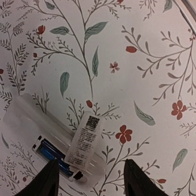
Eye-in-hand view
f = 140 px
* **gap fingertips the thin labelled cover at [86, 139] (metres):** 0.04
* **the remote control at [37, 122] ahead of fingertips along the tool axis (metres):** 0.05
* **the remote control at [37, 122] left-right relation to gripper:** left
